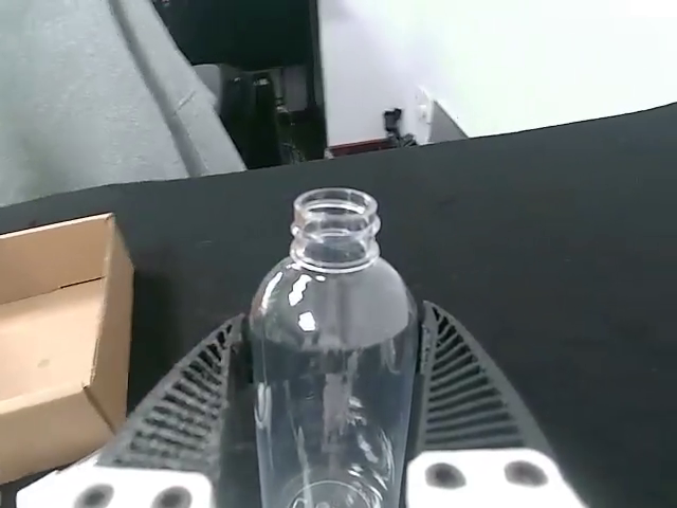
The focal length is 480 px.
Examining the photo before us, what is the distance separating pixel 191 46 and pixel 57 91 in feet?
2.755

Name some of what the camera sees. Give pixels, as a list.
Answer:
- upright clear bottle [333,349]

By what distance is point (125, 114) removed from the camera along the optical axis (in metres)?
0.616

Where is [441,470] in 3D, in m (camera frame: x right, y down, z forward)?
(0.017, 0.036, 0.077)

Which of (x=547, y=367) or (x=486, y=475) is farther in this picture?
(x=547, y=367)

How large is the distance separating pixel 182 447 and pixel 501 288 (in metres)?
0.254

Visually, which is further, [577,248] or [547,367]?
[577,248]

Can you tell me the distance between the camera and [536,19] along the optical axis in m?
0.807

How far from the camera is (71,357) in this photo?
297 mm

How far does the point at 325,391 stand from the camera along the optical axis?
113 millimetres

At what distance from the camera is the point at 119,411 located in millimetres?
251

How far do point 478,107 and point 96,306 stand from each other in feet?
3.116

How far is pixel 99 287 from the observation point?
346mm

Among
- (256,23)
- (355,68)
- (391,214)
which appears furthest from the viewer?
(355,68)

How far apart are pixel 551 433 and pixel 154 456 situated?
0.206 m

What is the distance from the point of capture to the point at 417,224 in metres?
0.359

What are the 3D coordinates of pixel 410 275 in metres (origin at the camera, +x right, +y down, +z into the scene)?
(0.052, 0.019, 0.319)

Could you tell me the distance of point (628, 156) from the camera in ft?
1.307
